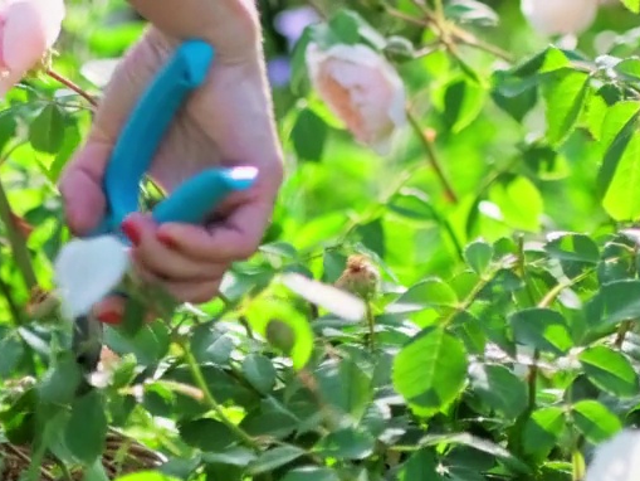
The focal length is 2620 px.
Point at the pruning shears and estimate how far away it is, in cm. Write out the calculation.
Location: (126, 193)
Opposite edges: (77, 360), (209, 47)
Apparent size = √((209 - 77)² + (360 - 47)²) = 340 px
Actual size ≈ 19.4 cm
Distance from the camera = focal length · actual size / apparent size = 2620 · 19.4 / 340 = 149.5 cm
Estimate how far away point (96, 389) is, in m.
1.433
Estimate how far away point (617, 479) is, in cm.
124.6
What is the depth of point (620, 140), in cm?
176.0
